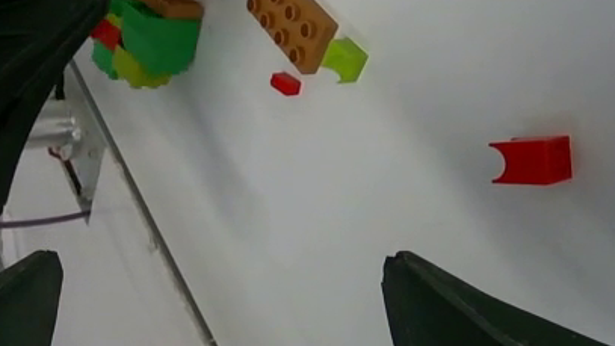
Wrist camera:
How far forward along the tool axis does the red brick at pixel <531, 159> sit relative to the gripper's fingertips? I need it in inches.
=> 2.4 inches
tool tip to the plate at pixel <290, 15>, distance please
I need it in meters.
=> 0.207 meters
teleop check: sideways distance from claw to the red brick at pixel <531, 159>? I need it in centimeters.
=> right 11.1 centimeters
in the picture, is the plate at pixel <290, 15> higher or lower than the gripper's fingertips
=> higher
